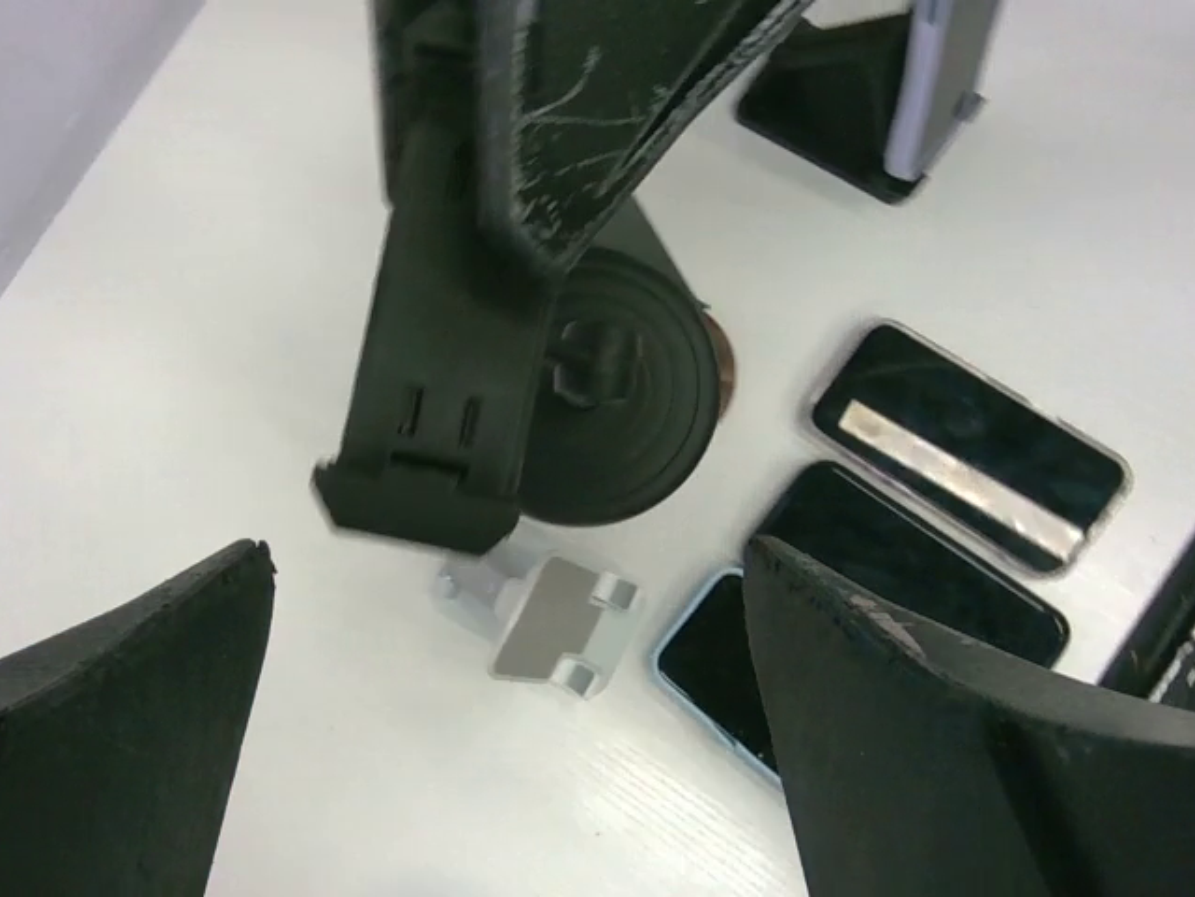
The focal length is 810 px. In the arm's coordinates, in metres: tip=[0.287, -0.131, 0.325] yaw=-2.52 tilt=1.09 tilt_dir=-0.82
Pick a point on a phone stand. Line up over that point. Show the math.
Phone stand: pixel (553, 608)
Where the gripper would land: (645, 588)
Error right in the image ≈ -0.039 m
Error up in the image ≈ -0.010 m
Image right, in the arm's axes = (cos(yaw), sin(yaw)) = (cos(-2.52), sin(-2.52)) = (-0.813, -0.582)
Image up, in the arm's axes = (-sin(yaw), cos(yaw)) = (0.582, -0.813)
Move = error right × image right + error up × image up = -0.039 × (-0.813, -0.582) + (-0.010) × (0.582, -0.813) = (0.026, 0.031) m
New position = tip + move = (0.287, -0.131) + (0.026, 0.031) = (0.313, -0.100) m
Distance to move = √(0.026² + 0.031²) = 0.040 m
Already lined up (within 0.02 m)? 0.040 ≥ 0.02, so no
